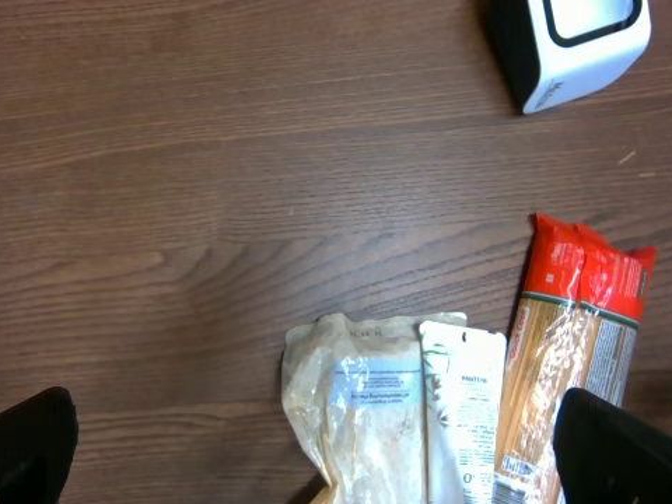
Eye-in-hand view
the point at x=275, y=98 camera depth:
38 cm
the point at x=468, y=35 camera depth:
40 cm
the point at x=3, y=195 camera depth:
36 cm
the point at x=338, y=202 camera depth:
38 cm
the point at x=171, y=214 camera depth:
37 cm
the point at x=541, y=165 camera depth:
39 cm
